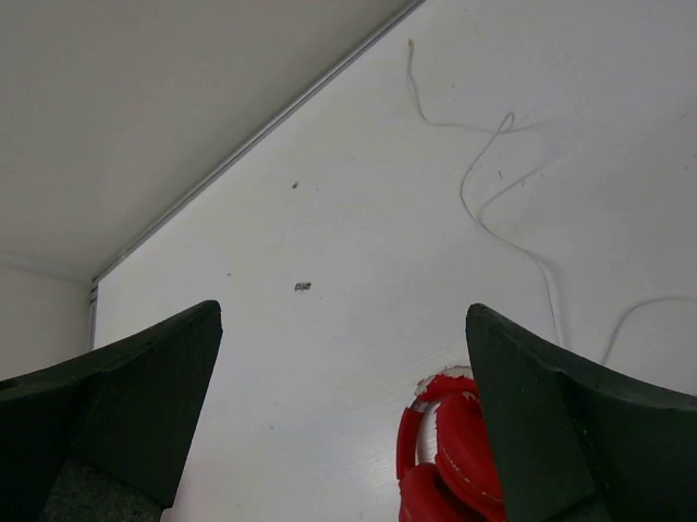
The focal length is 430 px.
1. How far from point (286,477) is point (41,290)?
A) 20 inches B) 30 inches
B) 30 inches
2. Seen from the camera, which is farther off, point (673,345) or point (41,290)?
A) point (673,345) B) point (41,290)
B) point (41,290)
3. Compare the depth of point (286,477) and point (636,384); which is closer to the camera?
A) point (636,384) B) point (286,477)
A) point (636,384)
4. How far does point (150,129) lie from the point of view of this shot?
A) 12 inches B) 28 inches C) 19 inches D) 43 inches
B) 28 inches
